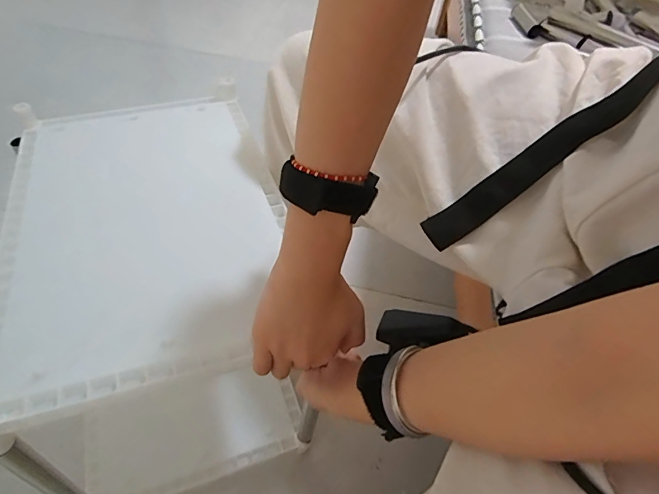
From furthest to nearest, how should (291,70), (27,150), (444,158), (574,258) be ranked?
(27,150), (291,70), (444,158), (574,258)

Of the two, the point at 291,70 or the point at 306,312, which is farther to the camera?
the point at 291,70

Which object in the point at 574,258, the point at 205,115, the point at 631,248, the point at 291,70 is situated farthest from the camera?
the point at 205,115

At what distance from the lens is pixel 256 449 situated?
58.2 centimetres

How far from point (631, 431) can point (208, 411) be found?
53.0cm

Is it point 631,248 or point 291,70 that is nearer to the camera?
point 631,248

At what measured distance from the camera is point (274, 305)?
30.9 centimetres

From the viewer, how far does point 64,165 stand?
0.499m

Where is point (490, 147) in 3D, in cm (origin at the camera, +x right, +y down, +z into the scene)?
(13.5, -8.4, 35.8)

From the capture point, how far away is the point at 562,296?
0.273 meters

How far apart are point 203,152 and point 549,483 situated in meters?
0.525

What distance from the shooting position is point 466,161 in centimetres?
36.3

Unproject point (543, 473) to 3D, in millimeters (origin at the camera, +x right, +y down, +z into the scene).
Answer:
(107, 114, 215)

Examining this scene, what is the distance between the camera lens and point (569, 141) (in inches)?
12.33

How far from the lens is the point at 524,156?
336 mm

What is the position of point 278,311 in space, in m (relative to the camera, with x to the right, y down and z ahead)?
(-0.038, 0.048, 0.312)

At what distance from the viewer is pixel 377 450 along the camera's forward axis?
2.100 ft

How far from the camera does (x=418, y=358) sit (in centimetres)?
29.4

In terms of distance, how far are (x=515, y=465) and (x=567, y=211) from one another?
6.29 inches

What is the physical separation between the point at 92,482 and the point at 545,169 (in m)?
0.636

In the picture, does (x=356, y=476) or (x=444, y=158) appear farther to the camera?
(x=356, y=476)

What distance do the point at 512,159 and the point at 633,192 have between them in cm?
11.0

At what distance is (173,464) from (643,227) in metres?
0.579
